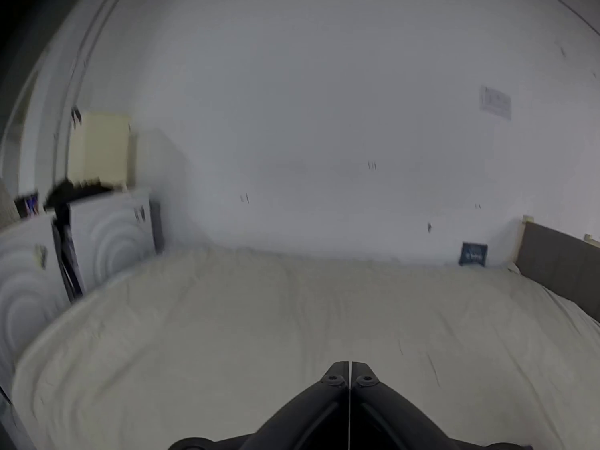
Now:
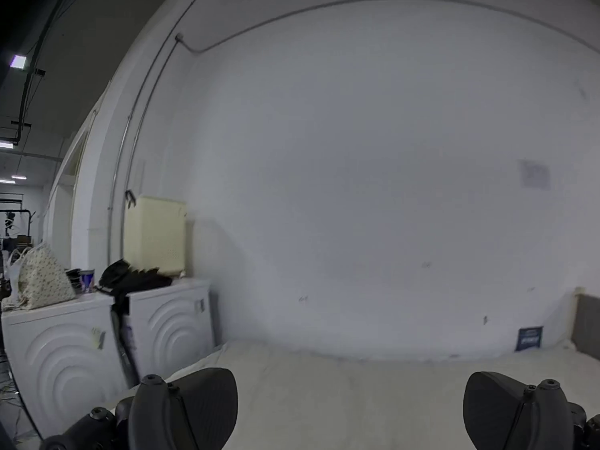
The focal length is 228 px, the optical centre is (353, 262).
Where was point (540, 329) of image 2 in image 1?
[485, 248]
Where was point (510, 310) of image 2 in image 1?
[455, 222]
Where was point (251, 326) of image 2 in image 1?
[192, 232]
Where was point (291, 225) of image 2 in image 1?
[235, 123]
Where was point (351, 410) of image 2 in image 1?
[284, 297]
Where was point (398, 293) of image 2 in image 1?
[341, 191]
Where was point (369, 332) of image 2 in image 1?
[309, 231]
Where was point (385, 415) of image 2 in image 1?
[319, 301]
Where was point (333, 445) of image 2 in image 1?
[262, 328]
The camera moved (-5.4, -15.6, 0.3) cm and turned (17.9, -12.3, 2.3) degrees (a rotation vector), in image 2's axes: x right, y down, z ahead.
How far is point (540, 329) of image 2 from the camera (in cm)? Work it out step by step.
In image 1: (485, 248)
Lens distortion: too large to triangulate
Depth ~ 97.8 cm
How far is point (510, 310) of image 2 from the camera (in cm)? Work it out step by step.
In image 1: (455, 222)
Lens distortion: too large to triangulate
Depth ~ 101.8 cm
